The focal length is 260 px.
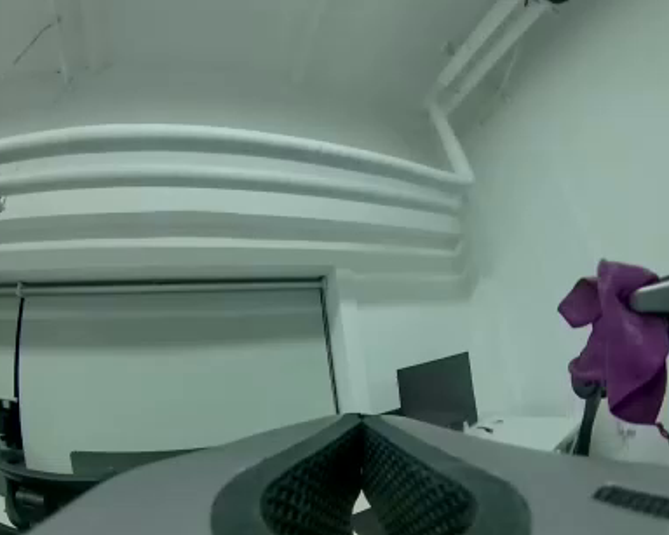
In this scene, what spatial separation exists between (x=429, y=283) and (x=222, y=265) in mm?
1245

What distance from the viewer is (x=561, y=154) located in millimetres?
1210

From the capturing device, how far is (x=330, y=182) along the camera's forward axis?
116.2 cm

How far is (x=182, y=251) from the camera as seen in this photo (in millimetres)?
1181

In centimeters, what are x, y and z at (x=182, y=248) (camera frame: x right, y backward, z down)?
(-72.9, -118.8, -9.8)

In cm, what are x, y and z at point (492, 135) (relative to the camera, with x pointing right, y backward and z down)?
(117.0, -169.2, -103.4)

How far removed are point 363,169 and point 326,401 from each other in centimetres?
118.0

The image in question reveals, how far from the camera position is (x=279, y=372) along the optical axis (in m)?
1.315

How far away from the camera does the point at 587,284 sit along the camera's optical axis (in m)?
0.231

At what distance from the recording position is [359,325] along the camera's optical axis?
1.345m

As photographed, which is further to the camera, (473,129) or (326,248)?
(473,129)

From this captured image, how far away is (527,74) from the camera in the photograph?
4.555 ft

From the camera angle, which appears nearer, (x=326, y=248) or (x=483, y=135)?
(x=326, y=248)

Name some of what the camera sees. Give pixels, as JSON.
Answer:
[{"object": "cloth", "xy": [619, 337]}]

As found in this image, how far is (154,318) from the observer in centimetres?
120.7

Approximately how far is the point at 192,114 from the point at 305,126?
0.744 meters

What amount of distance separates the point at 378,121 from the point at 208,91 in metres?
1.338

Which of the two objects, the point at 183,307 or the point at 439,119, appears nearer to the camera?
the point at 183,307
